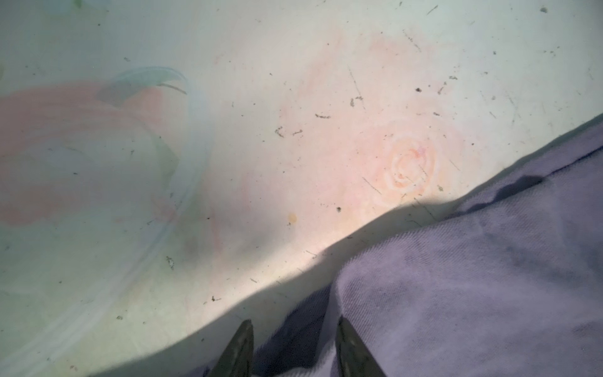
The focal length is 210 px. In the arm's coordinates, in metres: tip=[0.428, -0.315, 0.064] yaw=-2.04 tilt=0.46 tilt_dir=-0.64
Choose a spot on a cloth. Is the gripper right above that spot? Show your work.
Cloth: at (476, 295)
Where the gripper would land: (285, 284)
Gap right in the image ≈ 0.133 m
Gap up in the image ≈ -0.009 m
Image right, in the arm's axes = (cos(yaw), sin(yaw)) = (cos(-2.04), sin(-2.04)) = (-0.452, -0.892)
Image up, in the arm's axes = (-sin(yaw), cos(yaw)) = (0.892, -0.452)
Move = gap right × image right + gap up × image up = 0.133 × (-0.452, -0.892) + (-0.009) × (0.892, -0.452) = (-0.068, -0.115) m
Goal = tip + move = (0.428, -0.315) + (-0.068, -0.115) = (0.360, -0.430) m
Length of the move = √((-0.068)² + (-0.115)²) = 0.134 m
Lined up (within 0.02 m)? 0.134 ≥ 0.02, so no
